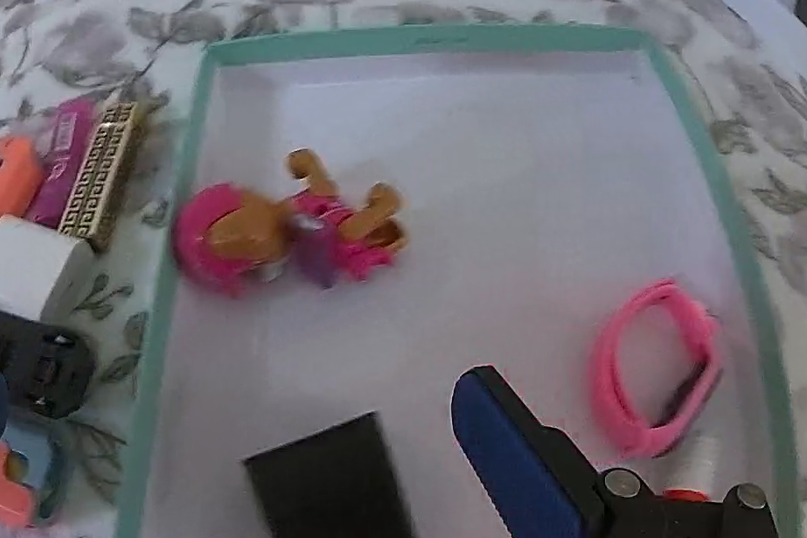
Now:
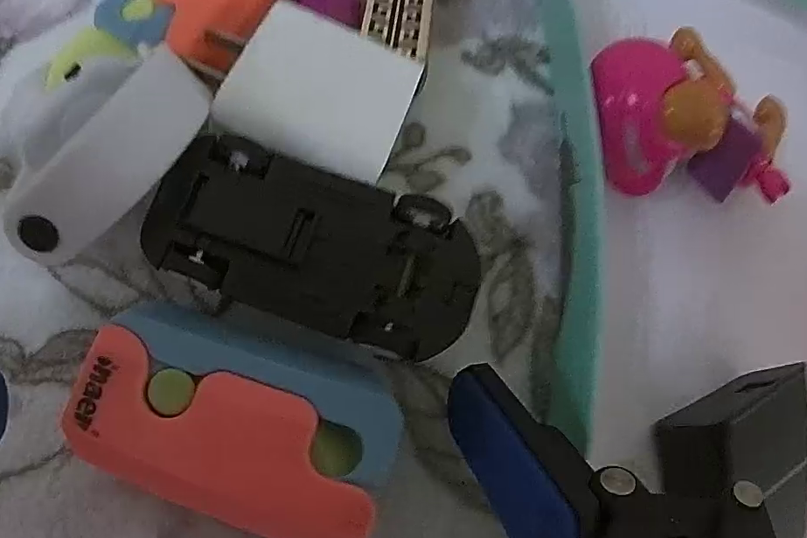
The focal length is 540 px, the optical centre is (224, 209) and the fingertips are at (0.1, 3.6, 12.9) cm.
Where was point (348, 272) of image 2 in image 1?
[20, 372]
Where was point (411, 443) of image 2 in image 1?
[83, 472]
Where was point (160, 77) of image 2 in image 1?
out of view
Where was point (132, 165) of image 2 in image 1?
out of view
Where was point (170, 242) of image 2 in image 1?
out of view
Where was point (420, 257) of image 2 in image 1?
[58, 361]
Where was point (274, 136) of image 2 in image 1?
out of view
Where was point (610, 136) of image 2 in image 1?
[188, 266]
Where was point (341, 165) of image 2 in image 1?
[25, 312]
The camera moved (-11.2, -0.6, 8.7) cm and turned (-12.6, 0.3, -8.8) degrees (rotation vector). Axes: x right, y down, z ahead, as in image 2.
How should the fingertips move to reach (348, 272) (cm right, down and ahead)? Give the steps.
In image 1: (20, 372)
Lens distortion: too large to triangulate
Depth ≈ 11.2 cm
Right of the camera = (x - centre x) × depth / focal length = (348 - 224) × 11.2 / 540 = 2.6 cm
Down from the camera = (y - centre y) × depth / focal length = (272 - 209) × 11.2 / 540 = 1.3 cm
Offset = (right, down, depth) - fingertips = (2.6, 1.3, 11.2) - (0.1, 3.6, 12.9) = (2.5, -2.3, -1.7) cm
Is that point where the fingertips would close? no
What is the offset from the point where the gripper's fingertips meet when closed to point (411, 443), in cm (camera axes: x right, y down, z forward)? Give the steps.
In image 1: (83, 472)
Lens distortion: too large to triangulate
Depth ≈ 11.6 cm
Right of the camera ≈ 4.5 cm
Down from the camera ≈ 5.6 cm
Offset = (right, down, depth) - fingertips = (4.5, 5.6, 11.6) - (0.1, 3.6, 12.9) = (4.4, 2.0, -1.3) cm
Is that point where the fingertips would close? maybe
